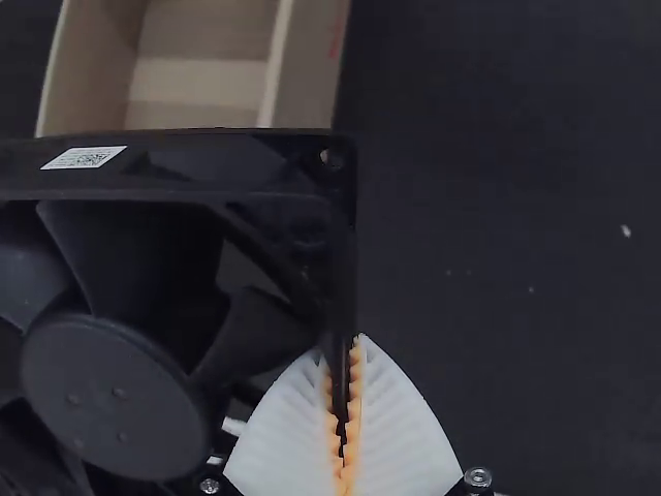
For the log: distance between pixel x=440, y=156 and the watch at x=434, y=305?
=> There isn't a watch in this view.
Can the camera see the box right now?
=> yes
